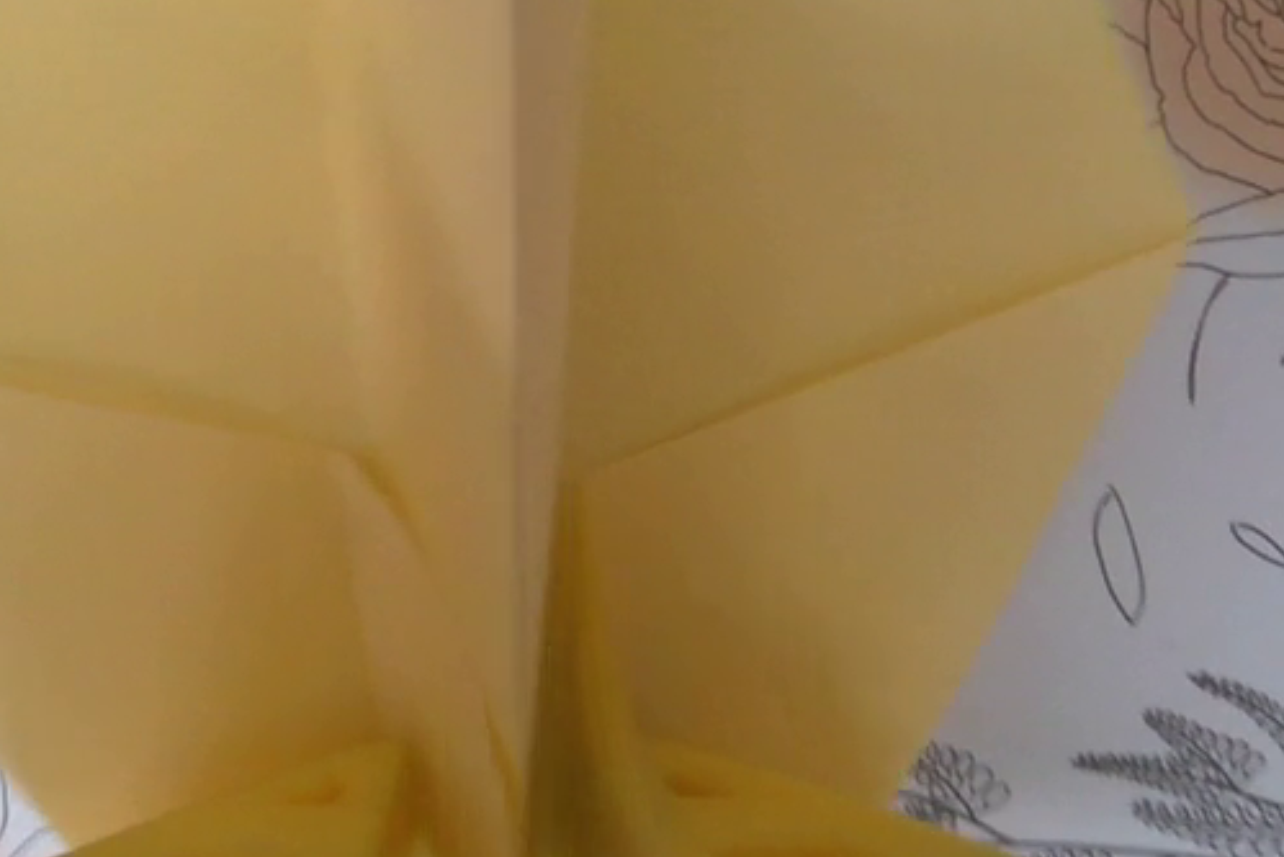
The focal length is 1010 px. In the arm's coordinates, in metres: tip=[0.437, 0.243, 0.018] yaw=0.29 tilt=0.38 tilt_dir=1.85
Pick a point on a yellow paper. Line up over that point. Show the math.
Yellow paper: pixel (173, 153)
Going straight down, the gripper lands at: (506, 781)
Error right in the image ≈ -0.029 m
Error up in the image ≈ 0.058 m
Image right, in the arm's axes = (cos(yaw), sin(yaw)) = (cos(0.29), sin(0.29)) = (0.958, 0.286)
Image up, in the arm's axes = (-sin(yaw), cos(yaw)) = (-0.286, 0.958)
Move = error right × image right + error up × image up = -0.029 × (0.958, 0.286) + 0.058 × (-0.286, 0.958) = (-0.044, 0.047) m
Goal = tip + move = (0.437, 0.243) + (-0.044, 0.047) = (0.393, 0.290) m
Distance to move = √((-0.044)² + 0.047²) = 0.064 m
Lined up already (within 0.02 m)? 0.064 ≥ 0.02, so no
